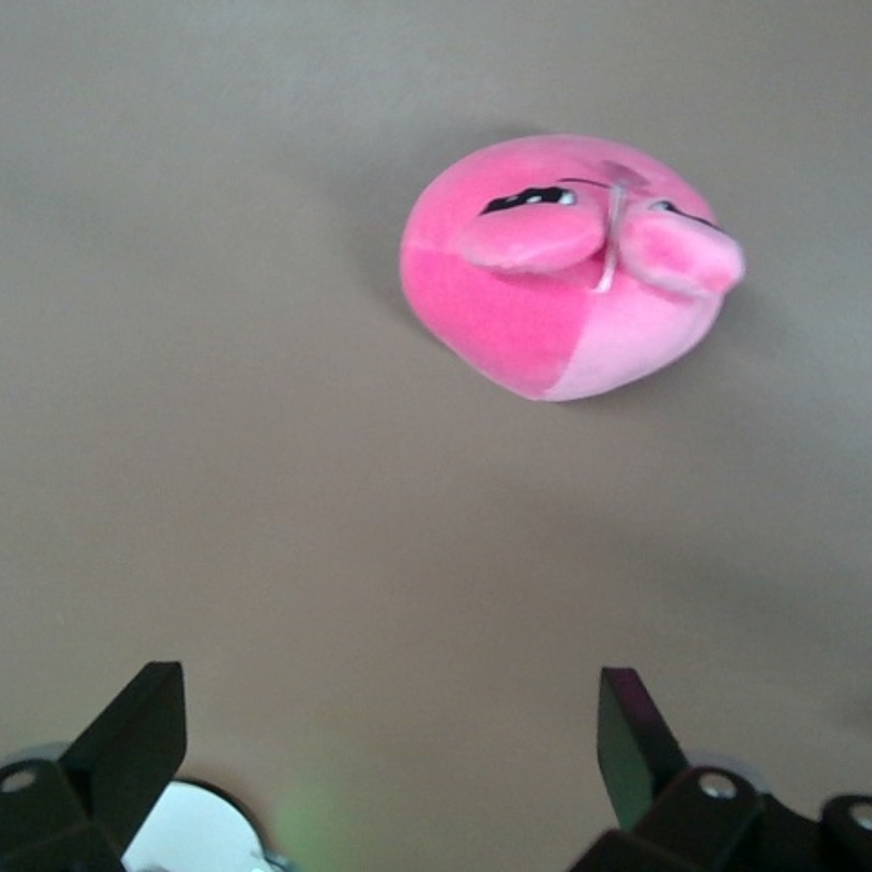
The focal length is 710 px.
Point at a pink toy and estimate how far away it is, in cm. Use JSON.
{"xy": [567, 264], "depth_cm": 28.4}
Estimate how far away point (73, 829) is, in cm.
9.1
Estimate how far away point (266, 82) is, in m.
0.453
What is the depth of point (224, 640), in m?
0.578
